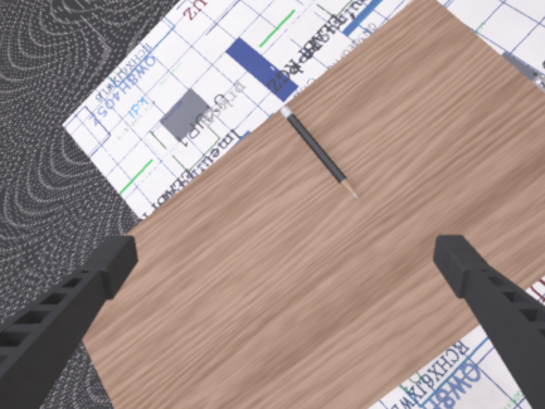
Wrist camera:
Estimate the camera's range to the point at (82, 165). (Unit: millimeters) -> 1189 mm.
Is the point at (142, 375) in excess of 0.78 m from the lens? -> Nope.
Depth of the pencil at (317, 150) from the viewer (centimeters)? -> 31.8 cm.
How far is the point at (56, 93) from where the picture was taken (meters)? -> 1.270 m.
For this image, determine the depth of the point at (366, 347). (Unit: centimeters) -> 28.9 cm.
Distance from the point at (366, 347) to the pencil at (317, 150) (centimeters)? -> 15.9 cm.
